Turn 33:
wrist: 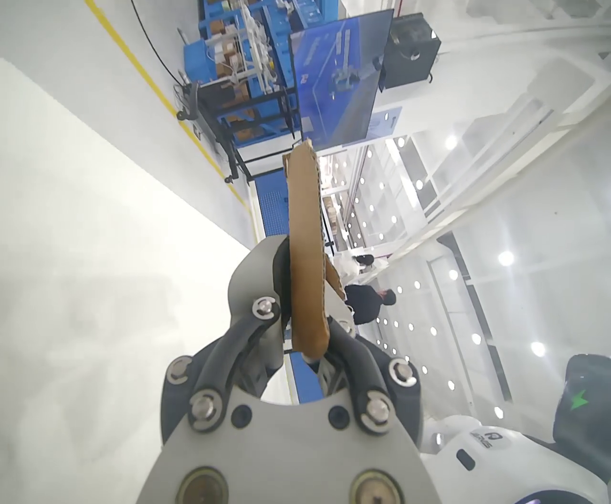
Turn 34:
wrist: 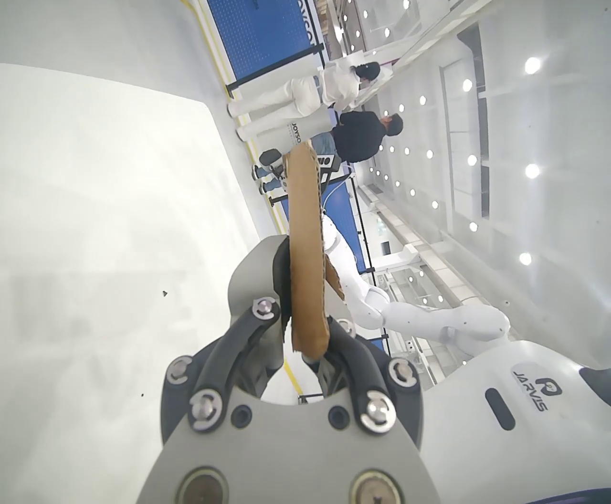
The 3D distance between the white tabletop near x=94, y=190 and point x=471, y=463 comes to 0.64 metres.
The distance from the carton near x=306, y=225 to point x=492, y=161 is 4.72 metres.
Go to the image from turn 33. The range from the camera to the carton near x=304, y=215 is 0.11 metres.
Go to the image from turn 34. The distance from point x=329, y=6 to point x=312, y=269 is 5.61 metres.
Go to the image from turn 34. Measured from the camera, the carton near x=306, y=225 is 0.10 metres away.
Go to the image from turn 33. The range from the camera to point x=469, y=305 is 4.20 metres.
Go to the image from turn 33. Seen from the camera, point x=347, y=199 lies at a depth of 6.39 metres.
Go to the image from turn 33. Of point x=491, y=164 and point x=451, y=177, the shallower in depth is point x=491, y=164.
